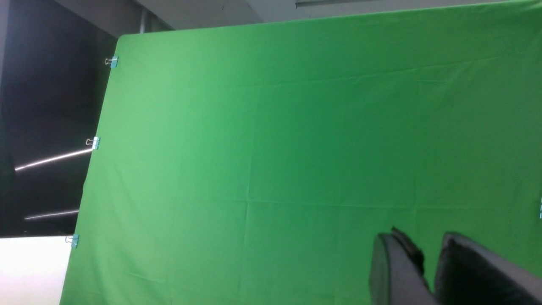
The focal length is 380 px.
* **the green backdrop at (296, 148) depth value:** 0.643 m
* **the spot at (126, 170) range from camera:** 0.766 m
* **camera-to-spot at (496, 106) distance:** 0.542 m
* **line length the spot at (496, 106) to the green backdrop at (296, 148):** 0.299 m
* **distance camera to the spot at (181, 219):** 0.697 m
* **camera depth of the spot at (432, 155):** 0.560 m
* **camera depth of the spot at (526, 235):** 0.497 m
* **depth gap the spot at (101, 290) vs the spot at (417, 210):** 0.176 m
